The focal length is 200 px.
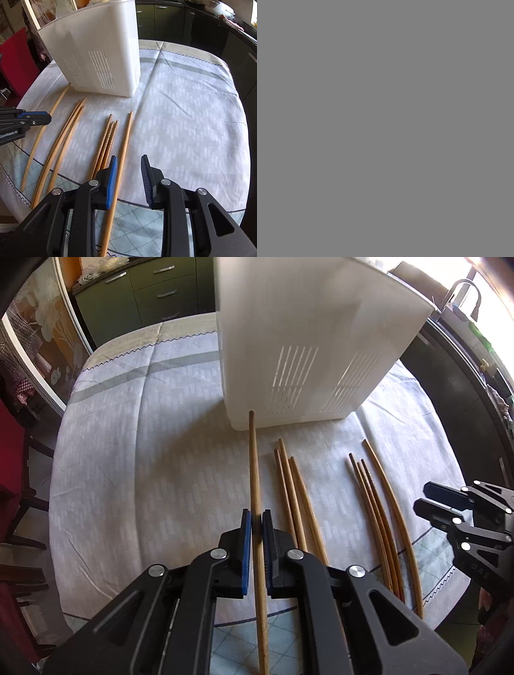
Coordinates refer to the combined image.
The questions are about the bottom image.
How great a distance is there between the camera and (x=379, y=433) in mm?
198

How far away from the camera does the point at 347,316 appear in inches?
2.90

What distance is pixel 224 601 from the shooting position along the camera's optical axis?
12.9 cm

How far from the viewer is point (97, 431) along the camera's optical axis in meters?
0.17

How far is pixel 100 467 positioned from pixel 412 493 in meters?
0.34

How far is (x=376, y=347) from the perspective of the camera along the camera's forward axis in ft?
0.31

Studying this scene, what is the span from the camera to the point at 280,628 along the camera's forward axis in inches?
4.83

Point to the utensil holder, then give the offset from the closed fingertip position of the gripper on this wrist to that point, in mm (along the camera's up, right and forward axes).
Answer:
(309, 353), offset (102, 32, -30)

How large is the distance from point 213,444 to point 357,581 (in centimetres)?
15.3

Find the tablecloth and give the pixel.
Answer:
(145, 450)

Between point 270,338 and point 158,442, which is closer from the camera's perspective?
point 270,338

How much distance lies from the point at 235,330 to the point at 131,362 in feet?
0.74

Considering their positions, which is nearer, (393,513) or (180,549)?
(180,549)

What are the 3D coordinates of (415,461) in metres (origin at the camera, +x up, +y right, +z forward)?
(0.008, 0.205, 0.192)

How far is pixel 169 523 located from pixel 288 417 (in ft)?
0.45

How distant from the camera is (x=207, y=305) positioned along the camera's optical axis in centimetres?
117.1

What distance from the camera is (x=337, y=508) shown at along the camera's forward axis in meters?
0.16

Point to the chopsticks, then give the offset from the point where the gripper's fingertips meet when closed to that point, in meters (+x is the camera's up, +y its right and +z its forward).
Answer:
[291,495], offset (0.012, 0.030, 0.030)

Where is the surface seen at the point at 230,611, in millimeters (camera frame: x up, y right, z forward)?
(-114, -19, 126)

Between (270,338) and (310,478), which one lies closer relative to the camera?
(270,338)
